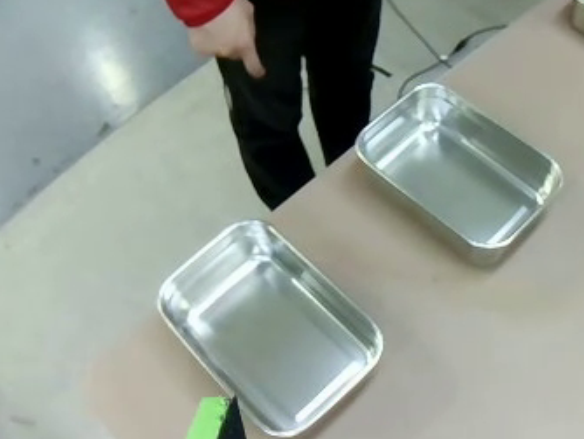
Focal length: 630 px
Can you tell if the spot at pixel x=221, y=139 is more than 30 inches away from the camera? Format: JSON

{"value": true}

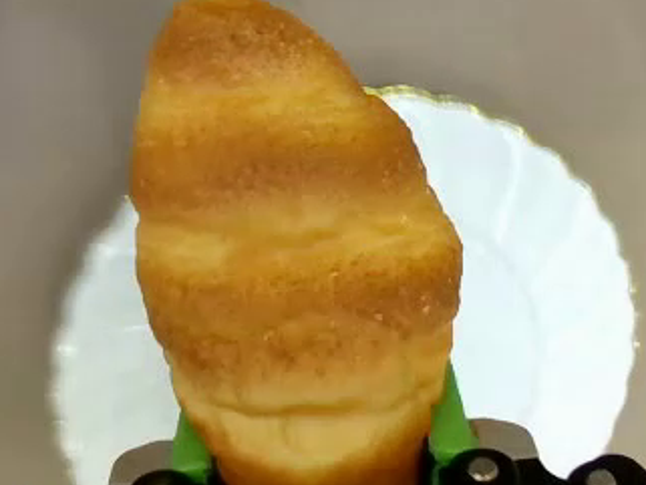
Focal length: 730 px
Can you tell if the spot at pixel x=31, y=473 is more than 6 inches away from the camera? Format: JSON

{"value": true}

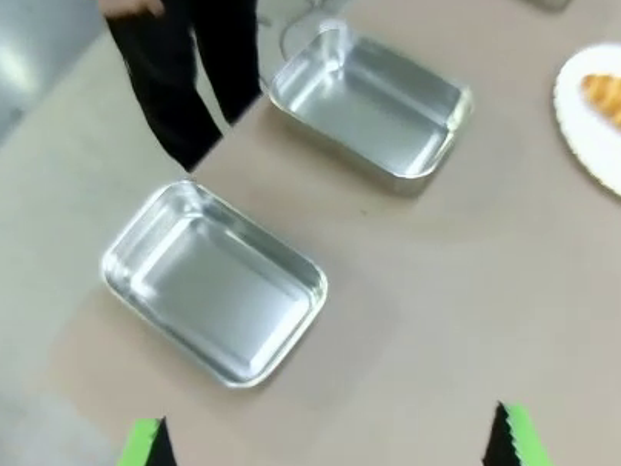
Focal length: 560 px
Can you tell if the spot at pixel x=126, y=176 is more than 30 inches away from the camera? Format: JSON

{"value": true}

